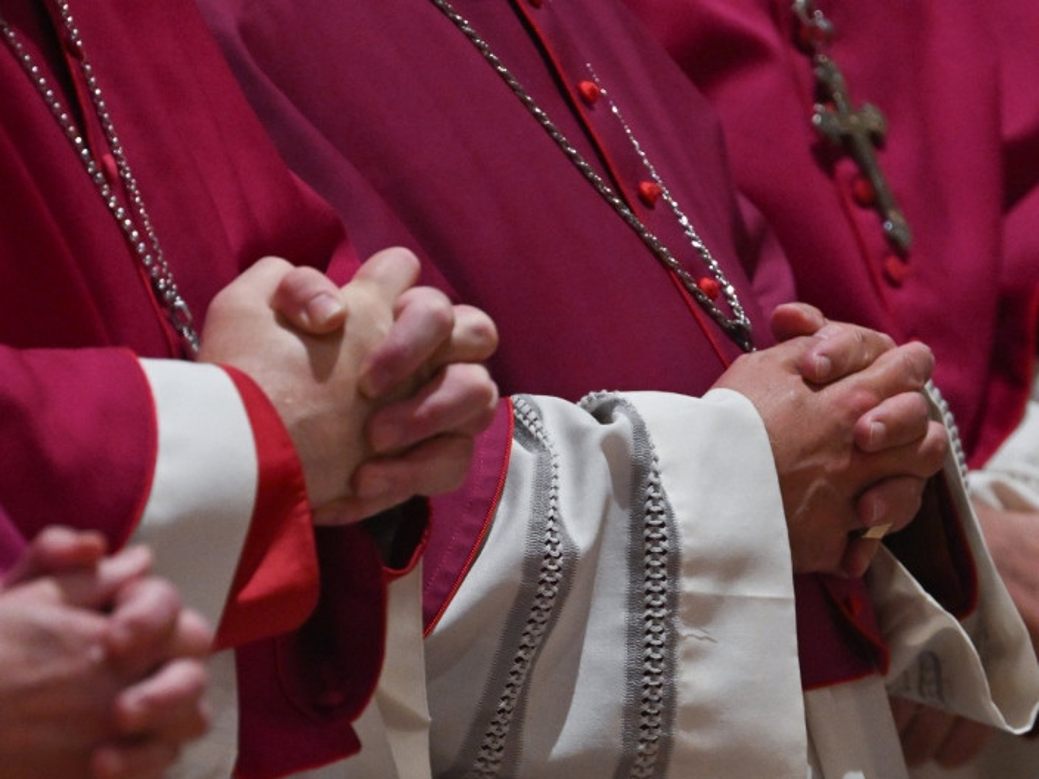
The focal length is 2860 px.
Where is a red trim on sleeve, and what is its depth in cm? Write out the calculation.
Position in the image: (272, 536)
Edge pixels: (264, 394), (267, 635)
Span in the image = √((267 - 264)² + (635 - 394)²) = 241 px
Physical span ≈ 8.9 cm
Distance = focal length · physical span / span in the image = 2860 · 8.9 / 241 = 105.6 cm
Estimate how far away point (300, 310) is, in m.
1.082
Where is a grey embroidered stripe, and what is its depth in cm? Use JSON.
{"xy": [645, 632], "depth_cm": 119.4}
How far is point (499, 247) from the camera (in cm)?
128.4
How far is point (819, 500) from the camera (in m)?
1.252
